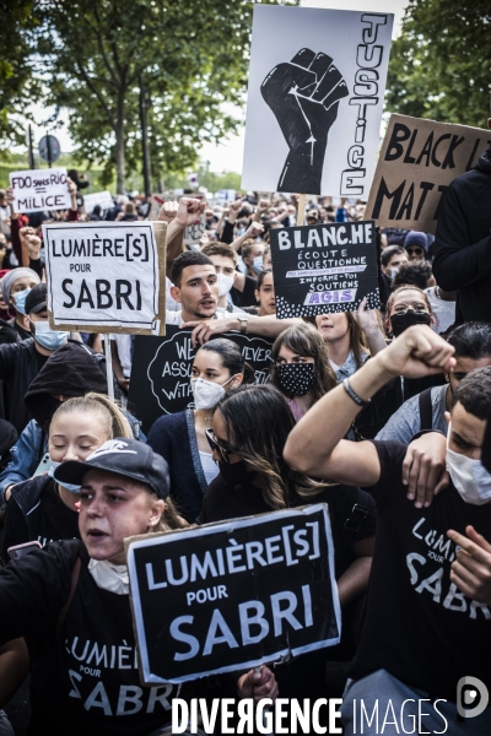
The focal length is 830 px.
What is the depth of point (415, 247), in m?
9.453
